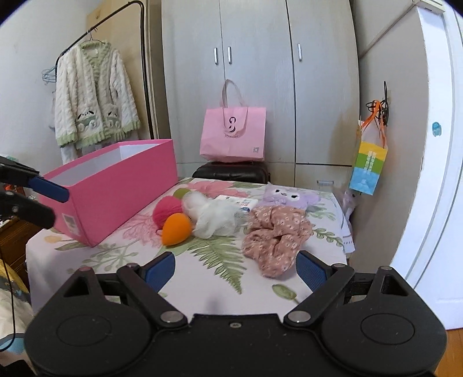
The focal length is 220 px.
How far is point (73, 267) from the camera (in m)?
0.245
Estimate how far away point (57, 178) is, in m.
0.363
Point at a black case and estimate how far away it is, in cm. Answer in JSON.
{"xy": [231, 172], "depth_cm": 98.2}
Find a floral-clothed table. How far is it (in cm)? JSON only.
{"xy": [220, 278], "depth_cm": 23.7}
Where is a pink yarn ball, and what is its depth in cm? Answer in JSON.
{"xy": [166, 213], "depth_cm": 32.5}
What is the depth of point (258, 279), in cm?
23.3
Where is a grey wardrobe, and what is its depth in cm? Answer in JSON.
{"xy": [260, 72], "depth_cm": 93.0}
